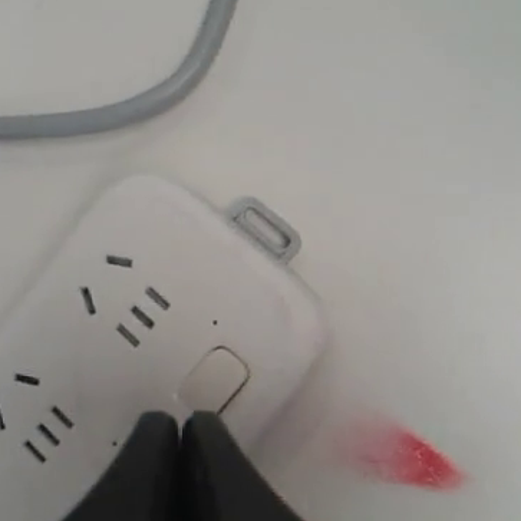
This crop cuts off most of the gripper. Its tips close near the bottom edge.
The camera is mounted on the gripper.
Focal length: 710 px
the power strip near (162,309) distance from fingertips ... 3 inches
